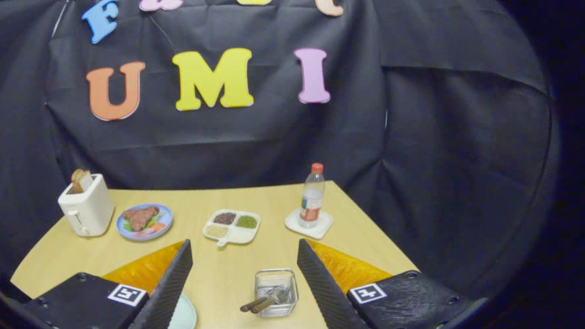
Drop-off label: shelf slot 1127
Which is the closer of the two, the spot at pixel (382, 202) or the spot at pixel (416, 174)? spot at pixel (416, 174)
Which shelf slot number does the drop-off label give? Slot 1127
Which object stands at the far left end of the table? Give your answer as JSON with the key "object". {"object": "toaster"}
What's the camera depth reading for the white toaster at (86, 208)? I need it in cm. 37.4
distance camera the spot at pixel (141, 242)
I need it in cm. 46.2
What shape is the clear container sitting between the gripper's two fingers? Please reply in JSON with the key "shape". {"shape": "square"}
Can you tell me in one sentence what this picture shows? A two-fingered gripper reaches over a light wooden table set with food and kitchen items, in front of a black curtain decorated with colourful letters.
